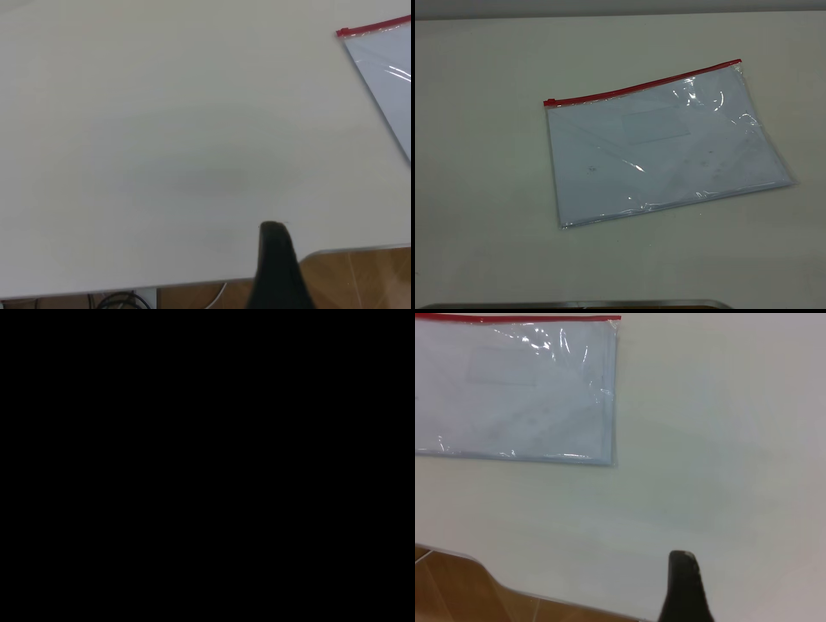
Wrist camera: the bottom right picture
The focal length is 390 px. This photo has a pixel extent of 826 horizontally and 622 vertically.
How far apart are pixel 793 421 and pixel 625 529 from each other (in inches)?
11.47

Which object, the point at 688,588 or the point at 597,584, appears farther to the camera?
the point at 597,584

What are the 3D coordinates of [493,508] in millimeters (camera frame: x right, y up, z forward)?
(-148, -46, 469)

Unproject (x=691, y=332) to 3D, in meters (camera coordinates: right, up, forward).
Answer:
(0.114, 0.215, 0.610)

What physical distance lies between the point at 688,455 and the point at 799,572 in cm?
19.4

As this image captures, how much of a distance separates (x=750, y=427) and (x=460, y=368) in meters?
0.409

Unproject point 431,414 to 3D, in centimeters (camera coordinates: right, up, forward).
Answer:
(-24.1, 7.2, 51.2)

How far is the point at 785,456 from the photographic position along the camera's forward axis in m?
0.534

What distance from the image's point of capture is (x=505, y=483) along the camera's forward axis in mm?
484

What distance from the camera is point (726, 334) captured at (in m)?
0.614

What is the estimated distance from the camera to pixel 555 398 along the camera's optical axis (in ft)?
1.759

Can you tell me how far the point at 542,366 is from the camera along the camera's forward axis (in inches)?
21.88

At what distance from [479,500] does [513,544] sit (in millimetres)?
69

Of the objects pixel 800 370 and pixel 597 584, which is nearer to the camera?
pixel 597 584

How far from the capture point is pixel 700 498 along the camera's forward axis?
0.498 m

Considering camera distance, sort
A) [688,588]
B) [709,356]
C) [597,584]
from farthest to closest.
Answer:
[709,356], [597,584], [688,588]

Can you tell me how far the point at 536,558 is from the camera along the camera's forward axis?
0.450m

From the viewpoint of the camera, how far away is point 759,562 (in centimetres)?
47.1

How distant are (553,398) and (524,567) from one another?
22.8cm

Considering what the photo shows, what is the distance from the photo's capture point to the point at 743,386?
0.575 metres

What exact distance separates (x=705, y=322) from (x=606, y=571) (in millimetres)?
416

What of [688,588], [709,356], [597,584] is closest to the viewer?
[688,588]

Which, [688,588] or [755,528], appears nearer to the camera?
[688,588]
